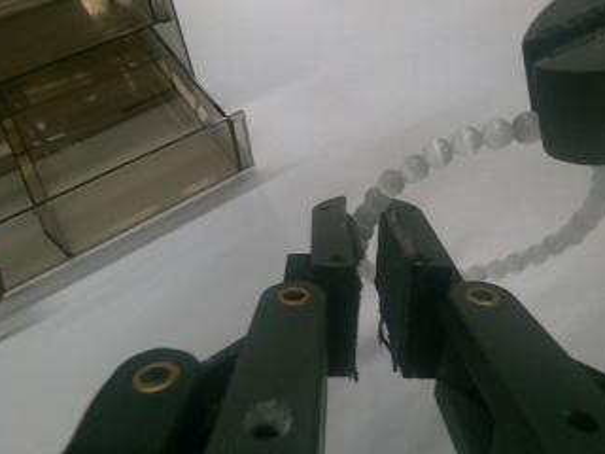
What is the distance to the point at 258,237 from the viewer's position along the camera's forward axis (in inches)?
6.42

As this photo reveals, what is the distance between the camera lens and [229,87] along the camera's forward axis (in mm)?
213

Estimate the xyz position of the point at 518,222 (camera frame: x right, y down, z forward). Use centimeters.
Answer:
(8.8, -0.2, 16.3)

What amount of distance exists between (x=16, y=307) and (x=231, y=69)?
5.83 inches

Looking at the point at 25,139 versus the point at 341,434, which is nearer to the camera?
the point at 341,434

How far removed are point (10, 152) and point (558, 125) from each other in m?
0.21

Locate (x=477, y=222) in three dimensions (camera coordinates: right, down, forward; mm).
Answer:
(71, -2, 164)

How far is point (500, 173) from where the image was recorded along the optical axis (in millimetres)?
177

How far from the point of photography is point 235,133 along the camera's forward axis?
15.8cm

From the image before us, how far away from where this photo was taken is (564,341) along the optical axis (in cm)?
13.6

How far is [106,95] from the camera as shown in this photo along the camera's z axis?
20.3 centimetres

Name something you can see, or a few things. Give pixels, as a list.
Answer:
- bead bracelet (450, 150)

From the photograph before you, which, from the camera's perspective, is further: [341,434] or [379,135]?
[379,135]

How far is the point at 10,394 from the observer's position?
135mm

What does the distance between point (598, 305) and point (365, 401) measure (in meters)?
0.09

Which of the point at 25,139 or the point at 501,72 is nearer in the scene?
the point at 25,139

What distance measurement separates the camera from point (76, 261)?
0.524 feet

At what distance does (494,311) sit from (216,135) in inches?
4.64
